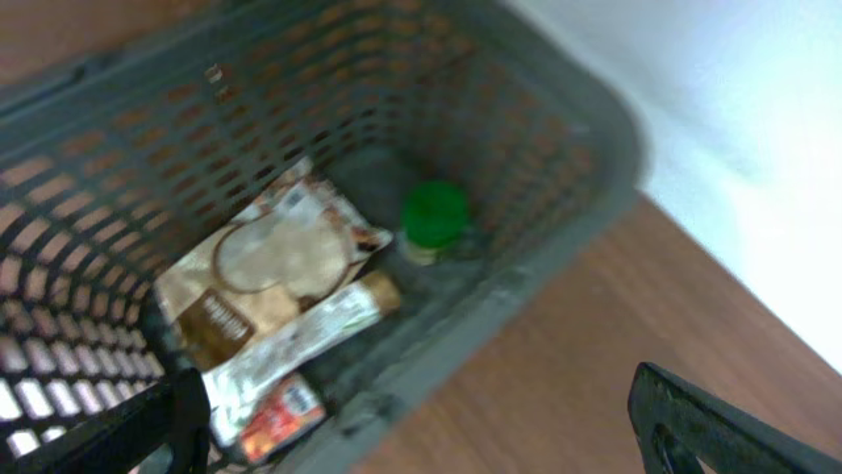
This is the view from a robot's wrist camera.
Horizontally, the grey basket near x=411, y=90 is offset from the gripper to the left.
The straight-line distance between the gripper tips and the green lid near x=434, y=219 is thirty-five centimetres.
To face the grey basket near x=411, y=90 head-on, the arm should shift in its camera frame up.
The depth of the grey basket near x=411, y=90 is forty-five centimetres.
